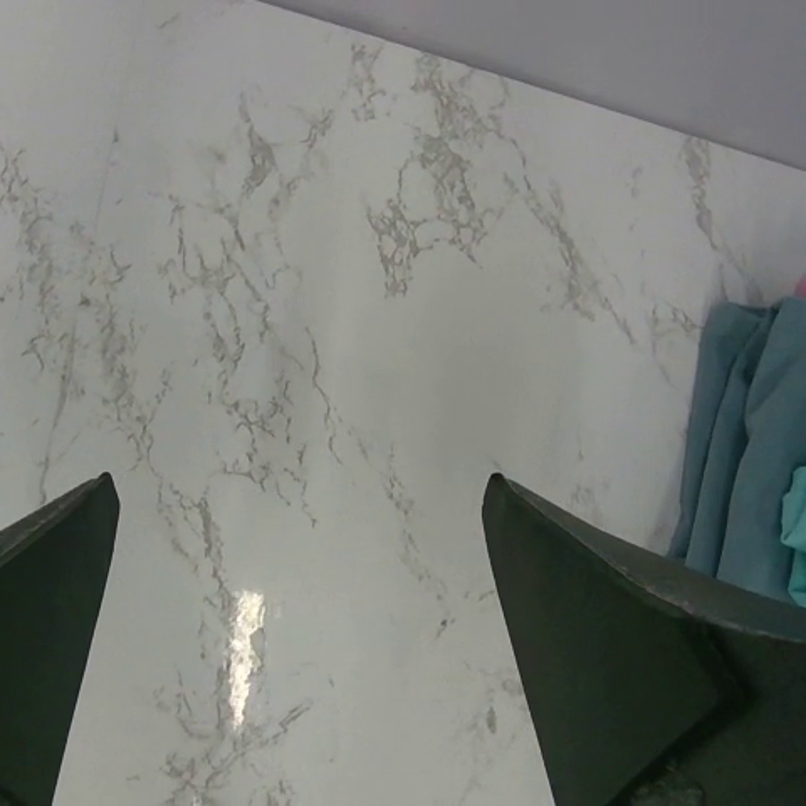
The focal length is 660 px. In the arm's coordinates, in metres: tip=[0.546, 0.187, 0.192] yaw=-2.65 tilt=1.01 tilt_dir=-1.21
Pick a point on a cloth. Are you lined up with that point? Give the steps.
Cloth: pixel (796, 402)
Going straight down, the gripper lands at: (227, 492)
Error right in the picture ≈ 0.278 m
Error up in the picture ≈ 0.043 m
Picture right, in the arm's axes = (cos(yaw), sin(yaw)) = (cos(-2.65), sin(-2.65)) = (-0.882, -0.472)
Picture up, in the arm's axes = (-sin(yaw), cos(yaw)) = (0.472, -0.882)
Move = error right × picture right + error up × picture up = 0.278 × (-0.882, -0.472) + 0.043 × (0.472, -0.882) = (-0.225, -0.169) m
Goal = tip + move = (0.546, 0.187) + (-0.225, -0.169) = (0.321, 0.018) m
Distance to move = √((-0.225)² + (-0.169)²) = 0.281 m
Lined up (within 0.02 m)? 0.281 ≥ 0.02, so no
